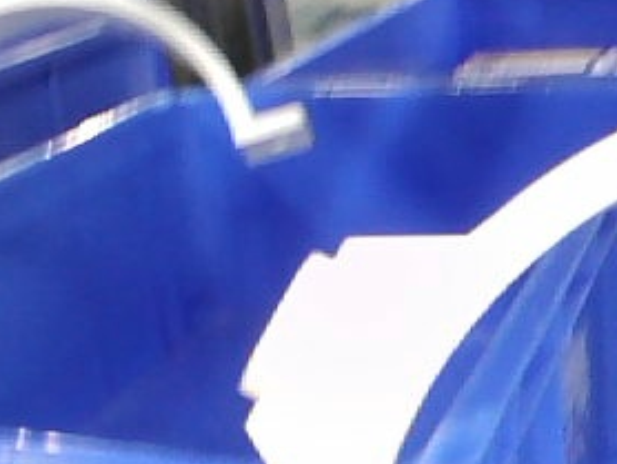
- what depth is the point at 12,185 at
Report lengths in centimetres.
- 58.3 cm
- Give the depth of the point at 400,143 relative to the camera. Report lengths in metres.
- 0.672 m
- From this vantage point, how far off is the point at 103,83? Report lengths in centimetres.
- 100.4 cm
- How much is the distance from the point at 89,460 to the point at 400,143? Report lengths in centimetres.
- 40.2 cm
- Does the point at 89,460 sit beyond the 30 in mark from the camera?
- no
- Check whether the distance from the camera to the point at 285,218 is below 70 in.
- yes
